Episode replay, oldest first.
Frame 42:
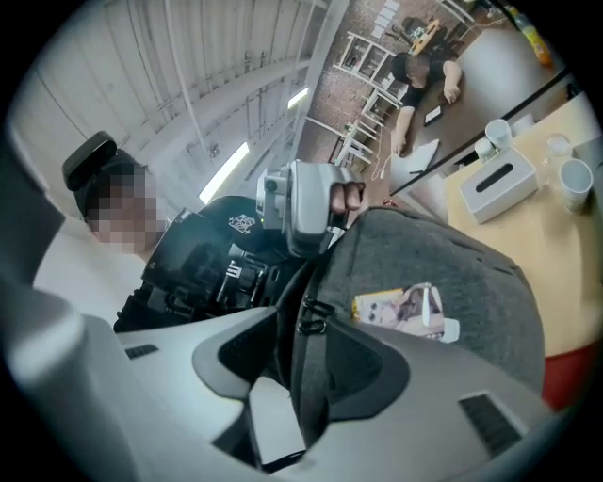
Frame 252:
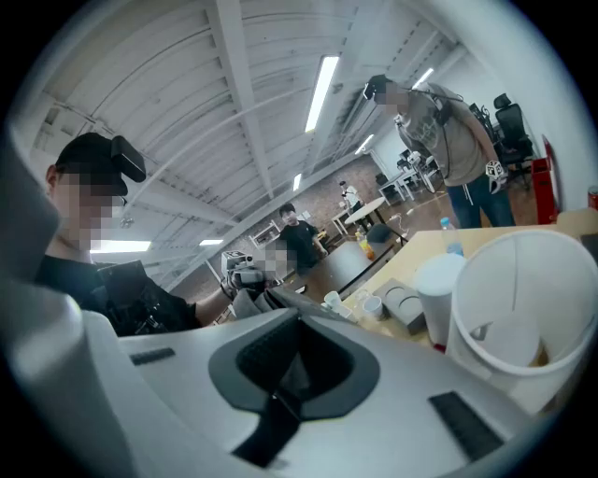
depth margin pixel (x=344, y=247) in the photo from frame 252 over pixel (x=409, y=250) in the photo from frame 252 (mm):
830
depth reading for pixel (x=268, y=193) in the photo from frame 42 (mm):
192
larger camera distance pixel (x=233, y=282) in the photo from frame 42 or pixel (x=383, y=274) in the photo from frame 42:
pixel (x=233, y=282) in the photo from frame 42
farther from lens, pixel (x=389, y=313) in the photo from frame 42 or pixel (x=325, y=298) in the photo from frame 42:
pixel (x=325, y=298) in the photo from frame 42
